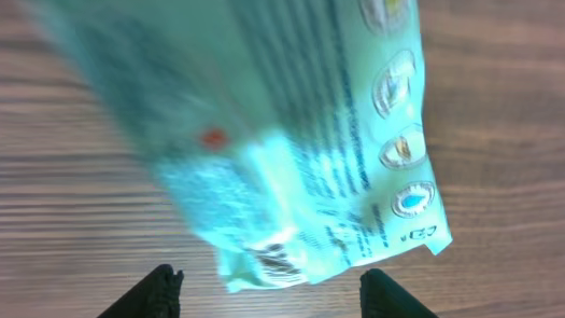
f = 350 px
Q1. how far apart the spot at pixel (x=36, y=303) and the spot at pixel (x=245, y=210)
Report lengths in cm. Tell me briefly.
A1. About 10.3 cm, straight-line.

Q2. how far apart the spot at pixel (x=52, y=74) and the spot at pixel (x=195, y=17)
Report lengths in cm. Tell me briefly.
A2. About 4.2 cm, straight-line.

Q3. how far apart the spot at pixel (x=536, y=187) and the spot at pixel (x=179, y=234)
Report lengths in cm. Tell me briefly.
A3. About 13.3 cm, straight-line.

Q4. Is distance camera to the spot at pixel (x=52, y=74) smaller than 22 cm? Reply YES or NO.
A4. YES.

Q5. What's the depth to the spot at pixel (x=195, y=17)? Report lengths in cm. Tell me briefly.
A5. 8.6 cm, roughly.

Q6. From where the camera is, is the spot at pixel (x=245, y=210) the more distant one compared to the spot at pixel (x=36, y=303)? Reply YES or NO.
A6. NO.

